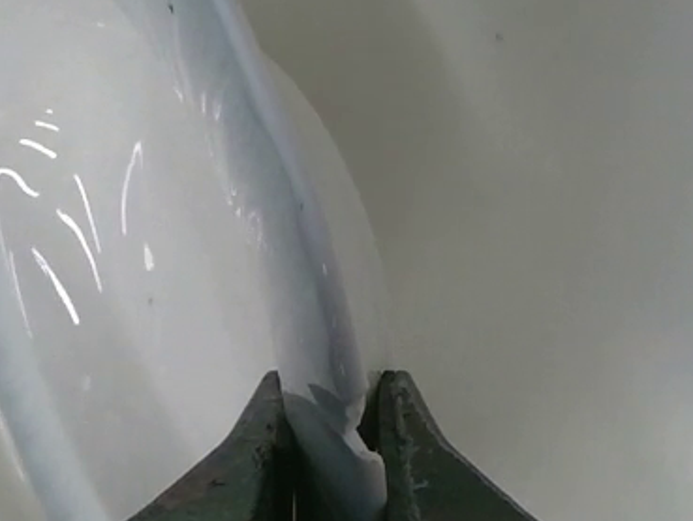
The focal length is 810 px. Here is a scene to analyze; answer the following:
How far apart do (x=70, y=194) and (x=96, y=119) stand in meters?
0.024

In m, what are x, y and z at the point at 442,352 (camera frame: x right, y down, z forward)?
(0.023, 0.022, 0.197)

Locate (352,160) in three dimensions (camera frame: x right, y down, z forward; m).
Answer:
(0.002, -0.024, 0.197)

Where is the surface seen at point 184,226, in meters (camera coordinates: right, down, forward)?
(-0.037, -0.008, 0.188)

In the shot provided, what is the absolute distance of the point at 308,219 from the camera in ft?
0.538

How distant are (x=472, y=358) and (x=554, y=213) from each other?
4.1 cm

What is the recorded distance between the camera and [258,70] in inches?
6.40

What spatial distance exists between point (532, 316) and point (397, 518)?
0.349 ft

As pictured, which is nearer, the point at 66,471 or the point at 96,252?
the point at 96,252

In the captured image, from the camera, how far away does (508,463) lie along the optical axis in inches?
7.65

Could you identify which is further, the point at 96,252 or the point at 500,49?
the point at 96,252

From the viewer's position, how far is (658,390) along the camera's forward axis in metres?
0.172

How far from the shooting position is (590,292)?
17.5cm

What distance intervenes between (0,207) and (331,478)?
0.478ft

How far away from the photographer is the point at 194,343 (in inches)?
7.93

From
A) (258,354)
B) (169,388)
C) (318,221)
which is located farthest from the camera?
(169,388)

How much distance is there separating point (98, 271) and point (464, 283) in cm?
9.3

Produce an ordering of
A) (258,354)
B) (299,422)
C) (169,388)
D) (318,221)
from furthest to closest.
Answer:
(169,388) → (258,354) → (318,221) → (299,422)

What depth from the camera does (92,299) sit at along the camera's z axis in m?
0.213

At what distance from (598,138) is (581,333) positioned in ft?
0.141

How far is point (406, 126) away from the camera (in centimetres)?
18.7

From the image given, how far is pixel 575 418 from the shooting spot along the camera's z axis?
183mm

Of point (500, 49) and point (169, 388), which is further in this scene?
point (169, 388)
